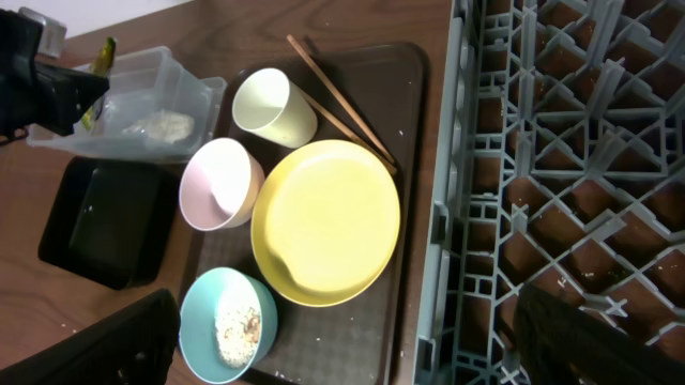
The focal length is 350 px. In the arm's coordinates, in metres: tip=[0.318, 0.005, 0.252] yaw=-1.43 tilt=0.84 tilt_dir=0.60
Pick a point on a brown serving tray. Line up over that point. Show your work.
Brown serving tray: pixel (332, 349)
Where the gripper would land: (461, 305)
Error right in the picture ~ -0.134 m
Error up in the picture ~ -0.046 m
Picture right, in the arm's axes = (cos(yaw), sin(yaw)) = (cos(-1.43), sin(-1.43)) = (0.140, -0.990)
Picture up, in the arm's axes = (-sin(yaw), cos(yaw)) = (0.990, 0.140)
Move = error right * picture right + error up * picture up = -0.134 * (0.140, -0.990) + (-0.046) * (0.990, 0.140) = (-0.064, 0.126) m
Goal = tip + move = (0.318, 0.005) + (-0.064, 0.126) = (0.254, 0.131) m
Distance to move = sqrt((-0.064)**2 + 0.126**2) = 0.141 m
Lined up to begin with (within 0.02 m)? 0.141 >= 0.02, so no
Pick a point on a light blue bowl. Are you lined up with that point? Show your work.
Light blue bowl: pixel (222, 279)
Where the gripper would land: (461, 305)
Error right in the picture ~ -0.258 m
Error up in the picture ~ 0.024 m
Picture right, in the arm's axes = (cos(yaw), sin(yaw)) = (cos(-1.43), sin(-1.43)) = (0.140, -0.990)
Picture up, in the arm's axes = (-sin(yaw), cos(yaw)) = (0.990, 0.140)
Move = error right * picture right + error up * picture up = -0.258 * (0.140, -0.990) + 0.024 * (0.990, 0.140) = (-0.012, 0.259) m
Goal = tip + move = (0.318, 0.005) + (-0.012, 0.259) = (0.306, 0.264) m
Distance to move = sqrt((-0.012)**2 + 0.259**2) = 0.259 m
Lined up (within 0.02 m)? 0.259 >= 0.02, so no
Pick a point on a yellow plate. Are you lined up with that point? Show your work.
Yellow plate: pixel (326, 206)
Where the gripper would land: (461, 305)
Error right in the picture ~ -0.140 m
Error up in the picture ~ 0.106 m
Picture right, in the arm's axes = (cos(yaw), sin(yaw)) = (cos(-1.43), sin(-1.43)) = (0.140, -0.990)
Picture up, in the arm's axes = (-sin(yaw), cos(yaw)) = (0.990, 0.140)
Move = error right * picture right + error up * picture up = -0.140 * (0.140, -0.990) + 0.106 * (0.990, 0.140) = (0.085, 0.153) m
Goal = tip + move = (0.318, 0.005) + (0.085, 0.153) = (0.403, 0.158) m
Distance to move = sqrt(0.085**2 + 0.153**2) = 0.175 m
Lined up (within 0.02 m)? 0.175 >= 0.02, so no
